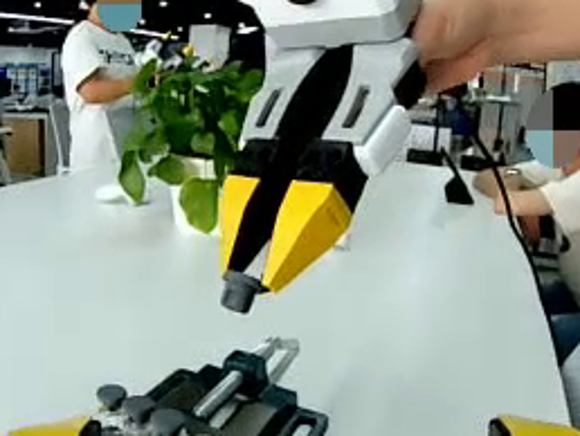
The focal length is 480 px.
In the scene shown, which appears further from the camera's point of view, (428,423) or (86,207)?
(86,207)

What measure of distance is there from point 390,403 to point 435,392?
4.8 cm

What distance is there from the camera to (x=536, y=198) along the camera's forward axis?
3.350ft

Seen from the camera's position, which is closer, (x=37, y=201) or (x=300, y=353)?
(x=300, y=353)

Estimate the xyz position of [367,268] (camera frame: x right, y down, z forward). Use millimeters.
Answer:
(115, 74, 693)

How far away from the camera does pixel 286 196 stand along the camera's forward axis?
0.680 feet

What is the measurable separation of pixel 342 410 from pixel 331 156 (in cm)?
23.8

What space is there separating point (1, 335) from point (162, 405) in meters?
0.230

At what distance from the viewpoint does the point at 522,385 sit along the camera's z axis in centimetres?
39.1

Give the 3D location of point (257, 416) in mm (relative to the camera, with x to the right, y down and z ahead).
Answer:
(-22, 138, 309)

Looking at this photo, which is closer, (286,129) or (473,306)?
(286,129)

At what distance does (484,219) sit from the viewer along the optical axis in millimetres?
1063

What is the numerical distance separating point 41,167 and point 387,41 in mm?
4946

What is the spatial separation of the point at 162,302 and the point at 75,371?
0.555 feet

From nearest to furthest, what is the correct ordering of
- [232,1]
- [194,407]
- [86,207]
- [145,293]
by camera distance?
[194,407], [145,293], [86,207], [232,1]

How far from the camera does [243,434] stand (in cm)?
28.8

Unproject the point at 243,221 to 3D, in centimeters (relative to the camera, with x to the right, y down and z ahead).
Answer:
(-2.1, 0.1, 21.6)

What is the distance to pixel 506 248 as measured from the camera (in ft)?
2.732

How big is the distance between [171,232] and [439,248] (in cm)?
47.1

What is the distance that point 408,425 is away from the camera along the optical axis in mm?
339

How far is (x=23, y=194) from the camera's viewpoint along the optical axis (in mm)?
1003

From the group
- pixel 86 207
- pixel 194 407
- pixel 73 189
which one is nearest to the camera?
pixel 194 407

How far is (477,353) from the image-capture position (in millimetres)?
453
